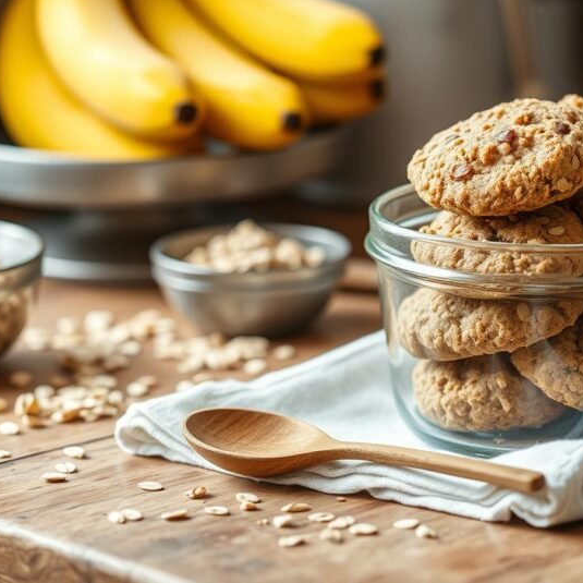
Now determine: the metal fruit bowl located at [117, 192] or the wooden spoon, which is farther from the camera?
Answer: the metal fruit bowl
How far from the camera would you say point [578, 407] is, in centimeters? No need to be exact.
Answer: 81 centimeters
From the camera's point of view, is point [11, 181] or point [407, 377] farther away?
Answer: point [11, 181]
